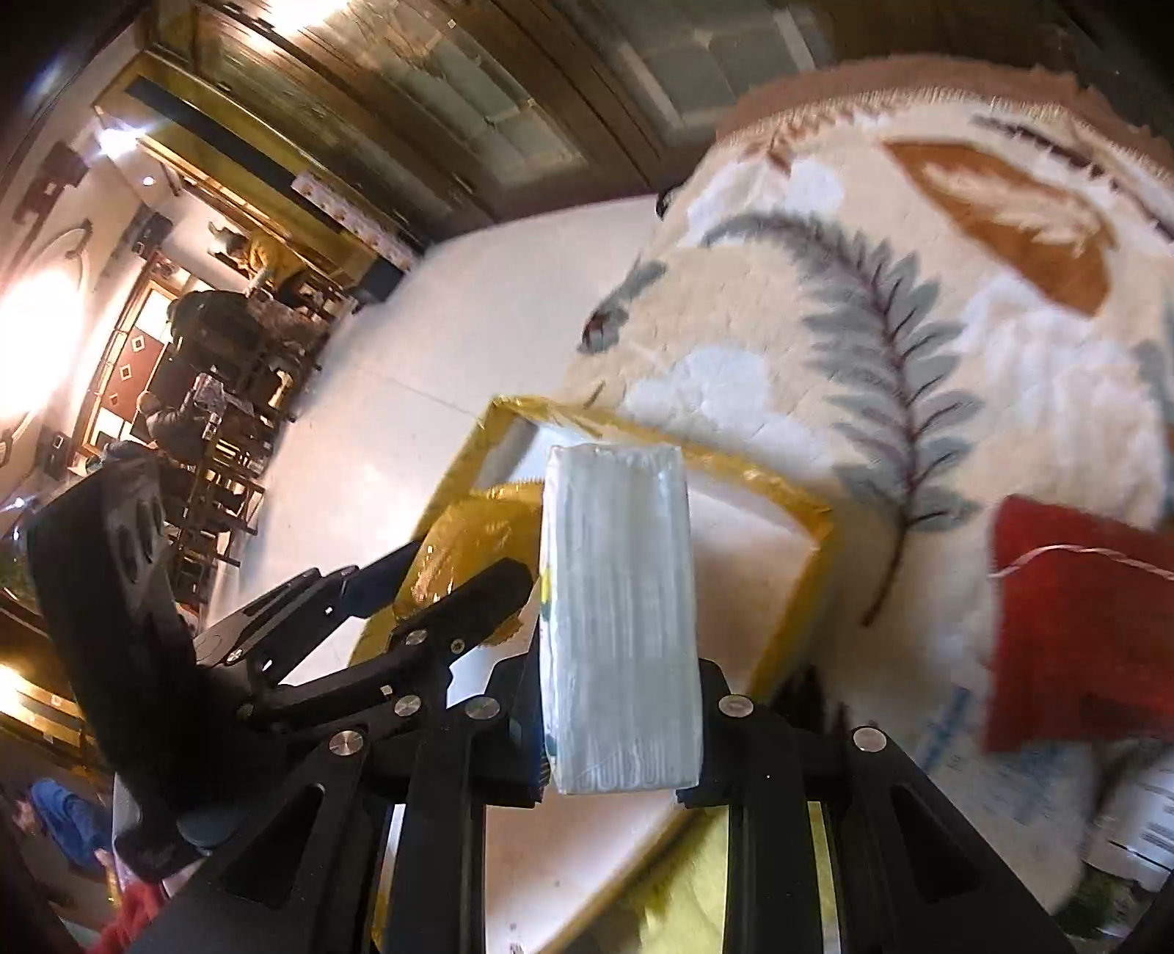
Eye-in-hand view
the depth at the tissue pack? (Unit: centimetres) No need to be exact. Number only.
8

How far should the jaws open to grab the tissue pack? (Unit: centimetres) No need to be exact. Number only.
3

